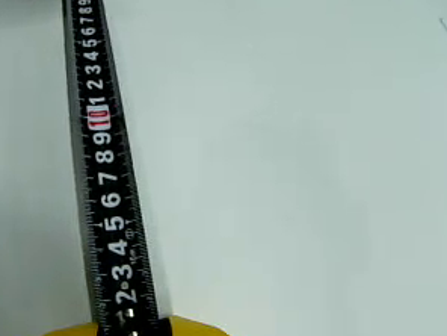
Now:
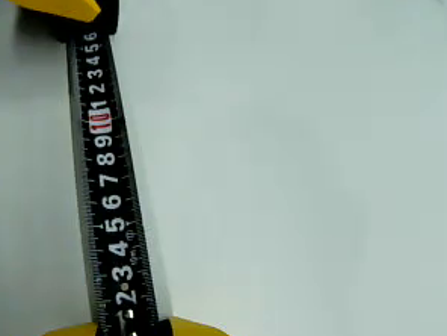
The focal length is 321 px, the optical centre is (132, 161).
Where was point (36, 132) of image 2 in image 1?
[34, 45]
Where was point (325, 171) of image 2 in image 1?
[290, 78]
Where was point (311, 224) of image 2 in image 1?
[279, 119]
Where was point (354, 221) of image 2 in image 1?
[322, 122]
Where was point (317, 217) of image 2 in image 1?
[285, 113]
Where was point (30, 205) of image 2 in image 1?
[25, 98]
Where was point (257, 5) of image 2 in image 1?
out of view
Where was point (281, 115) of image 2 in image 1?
[247, 34]
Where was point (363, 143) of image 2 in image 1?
[327, 61]
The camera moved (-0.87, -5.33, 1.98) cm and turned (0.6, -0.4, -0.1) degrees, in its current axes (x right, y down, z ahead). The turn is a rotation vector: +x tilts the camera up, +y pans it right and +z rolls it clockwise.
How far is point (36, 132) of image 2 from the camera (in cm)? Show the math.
Match in image 1: (34, 45)
Lens distortion: too large to triangulate
Estimated depth: about 16.0 cm
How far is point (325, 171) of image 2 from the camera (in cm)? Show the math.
Match in image 1: (290, 78)
Lens distortion: too large to triangulate
Estimated depth: about 15.2 cm
